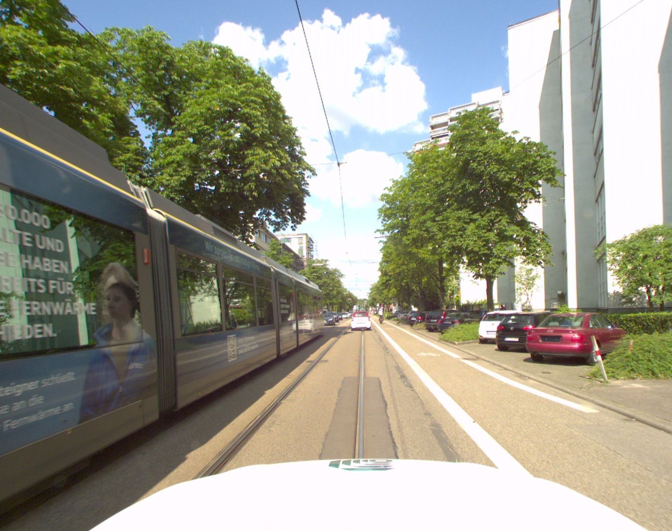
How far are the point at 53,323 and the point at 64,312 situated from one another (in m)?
0.13

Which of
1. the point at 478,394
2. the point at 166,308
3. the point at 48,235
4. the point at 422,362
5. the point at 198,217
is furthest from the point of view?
the point at 422,362

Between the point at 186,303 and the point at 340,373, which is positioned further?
the point at 340,373

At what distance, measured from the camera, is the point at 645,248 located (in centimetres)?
1527

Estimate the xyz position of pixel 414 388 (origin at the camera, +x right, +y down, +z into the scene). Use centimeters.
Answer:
(159, 247, 758)

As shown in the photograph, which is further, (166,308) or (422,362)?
(422,362)

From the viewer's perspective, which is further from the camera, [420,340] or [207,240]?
[420,340]

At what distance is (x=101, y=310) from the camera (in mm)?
3935

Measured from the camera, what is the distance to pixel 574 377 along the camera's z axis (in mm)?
8000

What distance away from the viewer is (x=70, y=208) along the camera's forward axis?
3.74m

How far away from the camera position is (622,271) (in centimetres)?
1565

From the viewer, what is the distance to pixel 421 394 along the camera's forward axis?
706 cm

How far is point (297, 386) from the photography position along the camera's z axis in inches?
321

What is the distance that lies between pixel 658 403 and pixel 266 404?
6242 mm

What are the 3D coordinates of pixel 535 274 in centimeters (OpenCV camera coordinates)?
(1523, 78, 2913)

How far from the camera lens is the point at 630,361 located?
7968 mm

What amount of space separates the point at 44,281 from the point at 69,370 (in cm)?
76

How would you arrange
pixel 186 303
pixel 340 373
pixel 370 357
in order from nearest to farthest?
pixel 186 303 < pixel 340 373 < pixel 370 357

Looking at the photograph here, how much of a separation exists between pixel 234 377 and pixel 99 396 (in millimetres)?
3894

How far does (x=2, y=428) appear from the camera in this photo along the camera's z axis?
2740 mm

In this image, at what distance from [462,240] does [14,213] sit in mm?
17389

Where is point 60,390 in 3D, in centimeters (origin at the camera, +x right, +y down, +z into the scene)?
(-227, 104, 327)

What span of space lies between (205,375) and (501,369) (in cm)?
746
